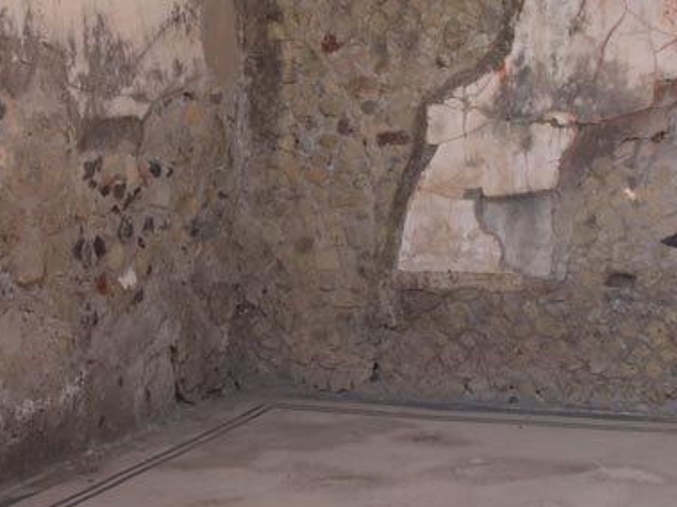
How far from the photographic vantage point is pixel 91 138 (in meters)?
4.04

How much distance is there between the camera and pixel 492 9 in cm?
470

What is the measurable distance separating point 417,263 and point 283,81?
2.50 ft

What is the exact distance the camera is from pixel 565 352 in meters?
4.72

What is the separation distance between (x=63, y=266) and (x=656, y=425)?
185cm

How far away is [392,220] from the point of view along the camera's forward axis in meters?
4.85

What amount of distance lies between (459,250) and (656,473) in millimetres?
1154

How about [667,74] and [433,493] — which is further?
[667,74]

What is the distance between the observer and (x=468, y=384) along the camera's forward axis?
482cm

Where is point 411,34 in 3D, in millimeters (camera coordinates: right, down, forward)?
(234, -705, 4787)

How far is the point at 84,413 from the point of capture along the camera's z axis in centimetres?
406

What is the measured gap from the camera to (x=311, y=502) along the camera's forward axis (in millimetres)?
3598

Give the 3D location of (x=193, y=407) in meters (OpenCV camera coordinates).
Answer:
(-0.46, 0.49, 4.70)

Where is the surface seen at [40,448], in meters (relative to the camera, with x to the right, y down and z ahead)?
(-0.78, 0.51, 3.84)

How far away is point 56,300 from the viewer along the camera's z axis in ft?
12.7

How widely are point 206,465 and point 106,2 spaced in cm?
130

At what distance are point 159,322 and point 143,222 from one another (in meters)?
0.33

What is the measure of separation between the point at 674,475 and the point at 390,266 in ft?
4.33

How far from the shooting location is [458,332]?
190 inches

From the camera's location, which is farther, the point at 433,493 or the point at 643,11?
the point at 643,11

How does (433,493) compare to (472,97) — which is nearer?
(433,493)
